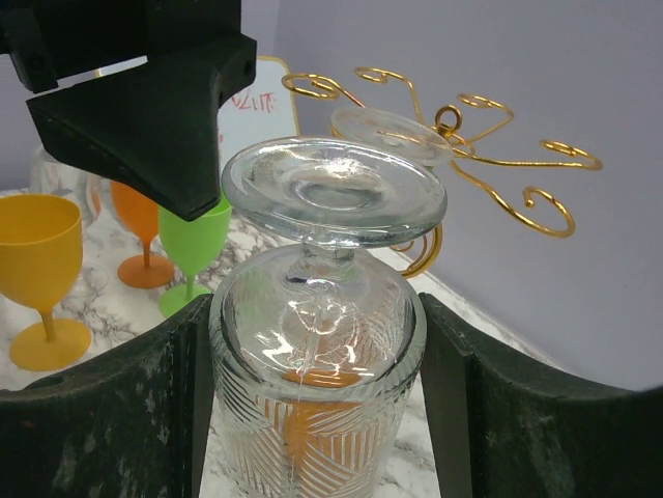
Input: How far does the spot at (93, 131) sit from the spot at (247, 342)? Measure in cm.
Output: 8.0
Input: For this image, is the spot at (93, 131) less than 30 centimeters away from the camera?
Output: Yes.
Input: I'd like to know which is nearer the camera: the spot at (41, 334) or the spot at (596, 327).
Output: spot at (41, 334)
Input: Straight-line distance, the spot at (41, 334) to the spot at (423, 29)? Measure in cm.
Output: 68.1
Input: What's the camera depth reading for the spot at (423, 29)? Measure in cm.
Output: 64.9
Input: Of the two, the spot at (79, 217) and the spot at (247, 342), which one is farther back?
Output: spot at (79, 217)
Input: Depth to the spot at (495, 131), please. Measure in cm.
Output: 61.6
